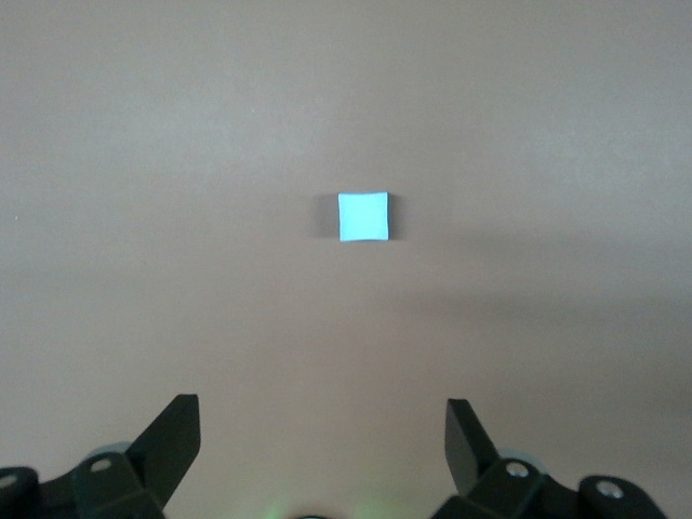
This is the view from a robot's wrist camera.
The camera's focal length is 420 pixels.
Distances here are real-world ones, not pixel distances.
Query: How far from the spot at <321, 470> is the spot at <83, 216>?
Result: 531 mm
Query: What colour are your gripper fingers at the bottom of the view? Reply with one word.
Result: Black
Query: how far the blue block at <363, 215> from the spot at <654, 49>
Result: 428 mm
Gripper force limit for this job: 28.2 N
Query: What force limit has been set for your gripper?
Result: 28.2 N
Query: I'd like the distance from the camera to the spot at <654, 49>.
Result: 531 mm
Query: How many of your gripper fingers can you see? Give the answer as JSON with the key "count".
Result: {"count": 2}
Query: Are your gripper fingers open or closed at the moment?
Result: Open, spread apart
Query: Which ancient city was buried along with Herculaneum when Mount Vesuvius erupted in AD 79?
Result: Pompeii was buried along with Herculaneum in that eruption.
